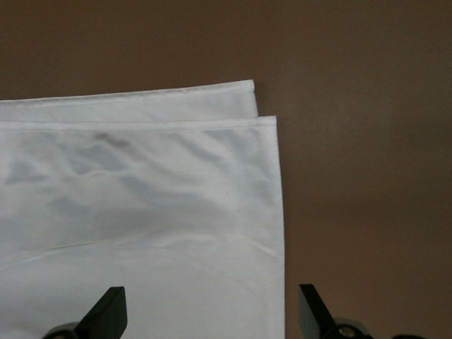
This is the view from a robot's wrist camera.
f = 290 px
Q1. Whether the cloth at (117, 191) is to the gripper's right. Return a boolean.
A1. false

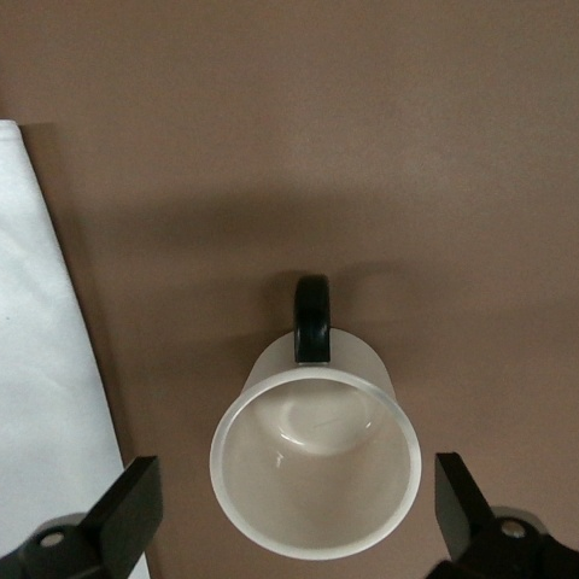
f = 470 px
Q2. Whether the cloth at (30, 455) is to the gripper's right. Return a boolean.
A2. false

